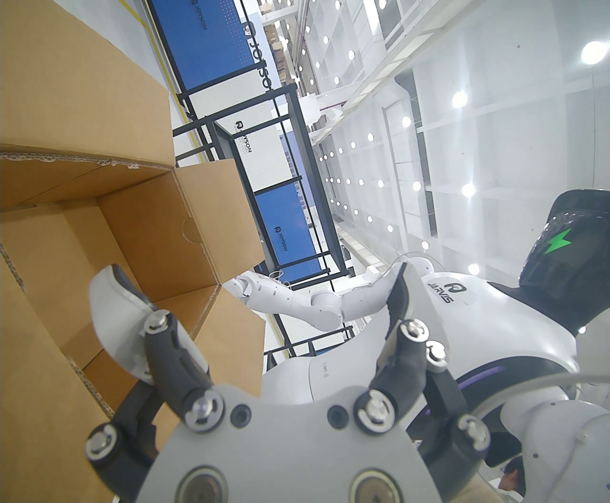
The spot at [258, 379] appears at a camera distance of 0.34 m.
The z-distance from the camera to the spot at [371, 9] is 4.21 m.
Seen from the camera, the spot at [445, 284] lies at a depth of 0.42 m.
